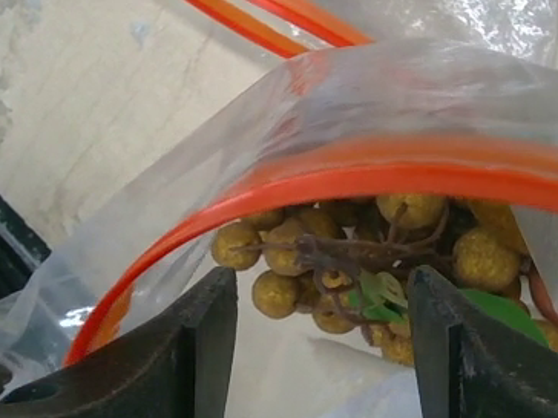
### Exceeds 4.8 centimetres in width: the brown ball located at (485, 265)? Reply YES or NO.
NO

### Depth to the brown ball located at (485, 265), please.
22.6 centimetres

